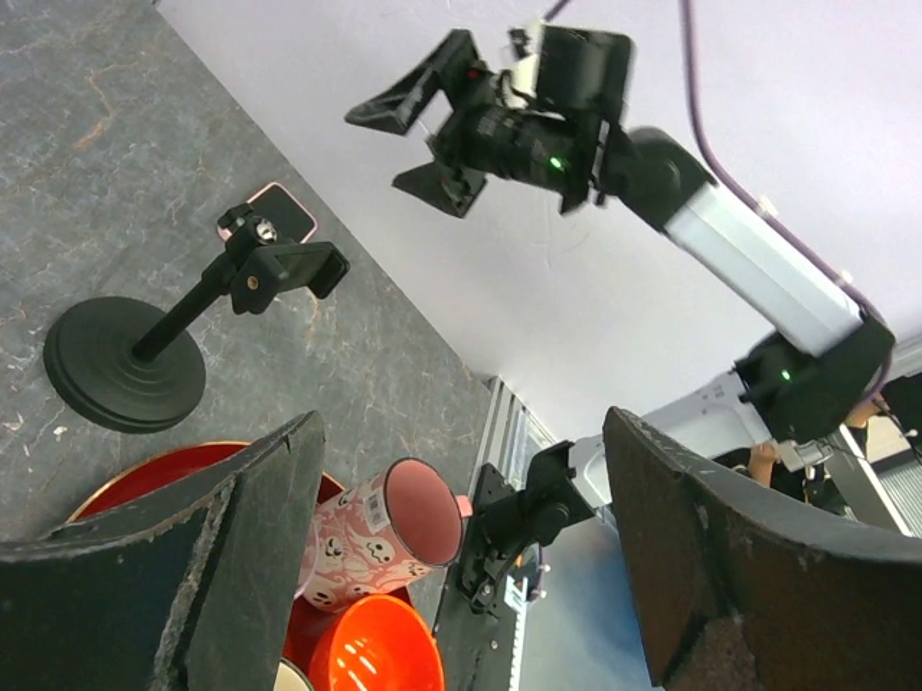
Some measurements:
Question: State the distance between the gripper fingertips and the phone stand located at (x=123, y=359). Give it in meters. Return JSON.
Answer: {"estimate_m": 0.361}

